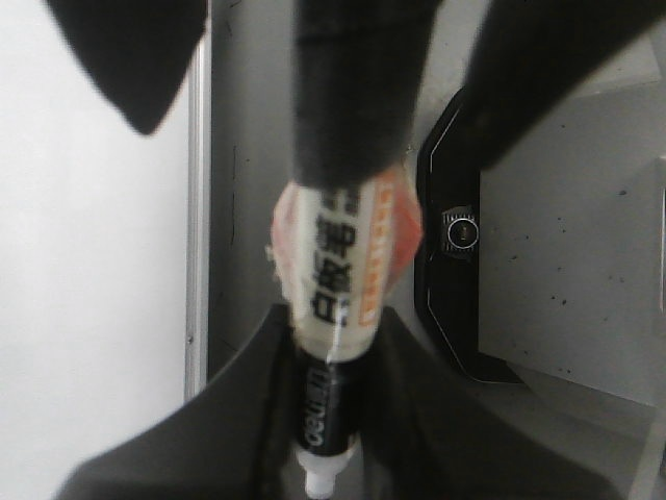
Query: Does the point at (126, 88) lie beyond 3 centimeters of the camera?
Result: yes
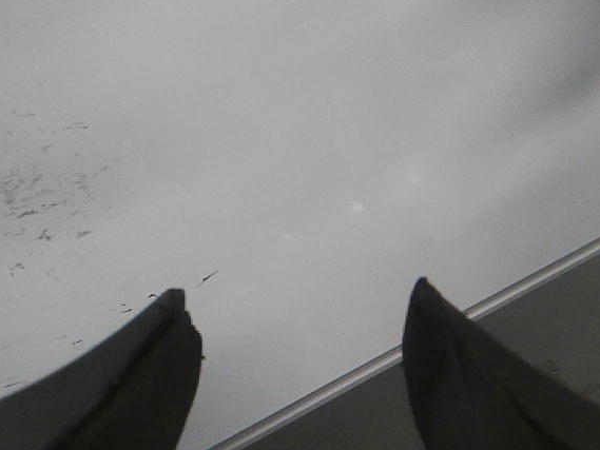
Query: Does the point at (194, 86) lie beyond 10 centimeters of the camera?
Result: yes
